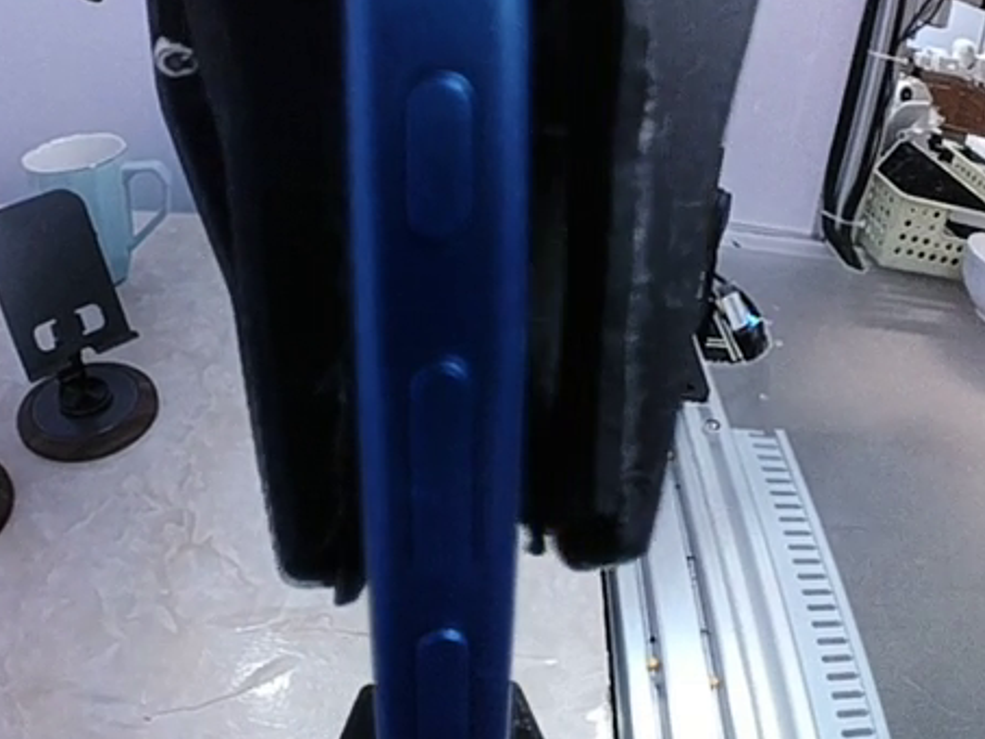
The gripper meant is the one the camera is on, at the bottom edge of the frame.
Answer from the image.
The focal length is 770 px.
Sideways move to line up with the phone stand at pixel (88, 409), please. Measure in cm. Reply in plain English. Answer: The arm's lateral step to align the jaws with the phone stand at pixel (88, 409) is 21.0 cm left.
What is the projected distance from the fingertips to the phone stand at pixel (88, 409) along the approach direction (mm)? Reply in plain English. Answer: The gripper's remaining advance to be level with the phone stand at pixel (88, 409) is 314 mm.
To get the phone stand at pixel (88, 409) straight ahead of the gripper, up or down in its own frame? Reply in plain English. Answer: In gripper coordinates, pointing straight at the phone stand at pixel (88, 409) requires the gripper to move down.
